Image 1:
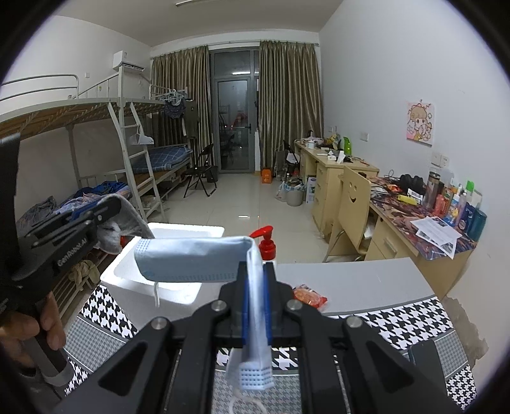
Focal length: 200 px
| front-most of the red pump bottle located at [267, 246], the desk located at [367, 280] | red pump bottle |
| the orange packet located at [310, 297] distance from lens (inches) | 14.6 |
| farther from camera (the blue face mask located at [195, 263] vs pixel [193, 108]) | pixel [193, 108] |
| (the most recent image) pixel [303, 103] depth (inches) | 122.4 |
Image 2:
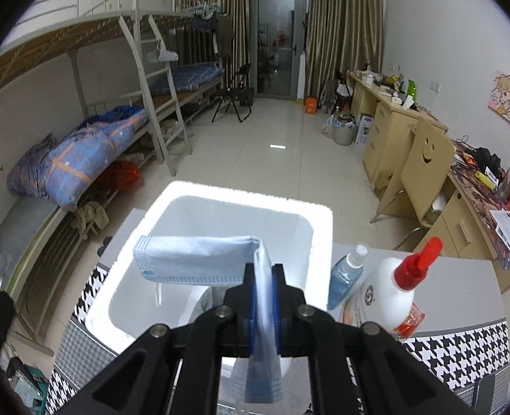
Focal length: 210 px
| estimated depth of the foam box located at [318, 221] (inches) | 7.2 |
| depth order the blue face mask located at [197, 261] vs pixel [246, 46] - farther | pixel [246, 46] |
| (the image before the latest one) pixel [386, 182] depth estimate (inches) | 44.8 |
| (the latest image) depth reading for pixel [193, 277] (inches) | 5.0 |
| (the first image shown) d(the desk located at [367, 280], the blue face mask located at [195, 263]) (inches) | 18.2 |
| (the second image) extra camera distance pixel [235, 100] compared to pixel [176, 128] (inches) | 42.7 |
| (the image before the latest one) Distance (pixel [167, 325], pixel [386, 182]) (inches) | 57.8 |
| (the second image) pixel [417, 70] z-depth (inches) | 54.4 |
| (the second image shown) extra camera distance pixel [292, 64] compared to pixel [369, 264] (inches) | 101.3 |
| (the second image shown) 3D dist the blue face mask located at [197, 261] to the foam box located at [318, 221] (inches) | 4.4 |
